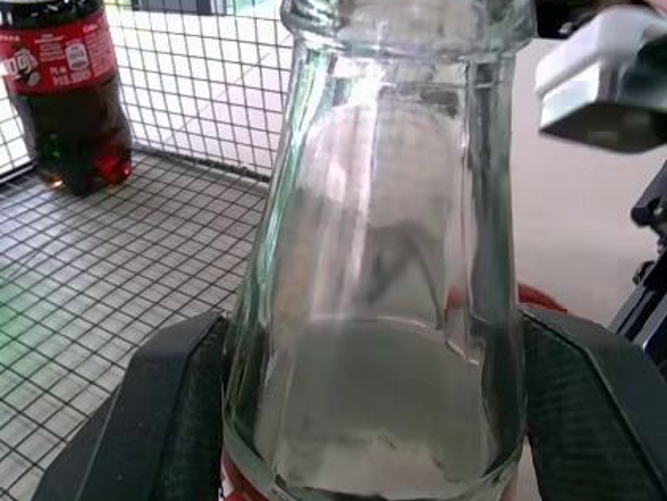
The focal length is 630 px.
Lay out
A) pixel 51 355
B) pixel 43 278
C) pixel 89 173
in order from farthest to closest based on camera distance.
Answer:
pixel 89 173 > pixel 43 278 > pixel 51 355

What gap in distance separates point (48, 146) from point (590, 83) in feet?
0.942

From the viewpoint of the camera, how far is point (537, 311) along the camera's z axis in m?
0.094

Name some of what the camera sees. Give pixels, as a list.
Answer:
- glass bottle [377,316]

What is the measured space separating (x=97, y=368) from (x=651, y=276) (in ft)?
0.667

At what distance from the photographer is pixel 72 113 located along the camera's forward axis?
333 millimetres

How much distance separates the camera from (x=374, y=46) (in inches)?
3.04

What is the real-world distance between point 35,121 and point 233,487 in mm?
302

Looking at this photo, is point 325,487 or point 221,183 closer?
point 325,487

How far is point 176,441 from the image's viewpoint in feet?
0.225

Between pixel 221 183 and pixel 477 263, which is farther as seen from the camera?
pixel 221 183

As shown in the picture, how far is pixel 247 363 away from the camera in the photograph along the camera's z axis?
0.281 ft

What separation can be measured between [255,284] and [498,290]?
0.033 m

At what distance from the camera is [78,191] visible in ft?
1.195

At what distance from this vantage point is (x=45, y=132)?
0.336 m

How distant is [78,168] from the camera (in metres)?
0.355

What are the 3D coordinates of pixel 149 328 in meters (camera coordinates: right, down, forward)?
(-0.080, 0.034, 0.268)

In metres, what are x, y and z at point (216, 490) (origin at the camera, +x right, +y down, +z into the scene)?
(-0.017, 0.035, 0.088)
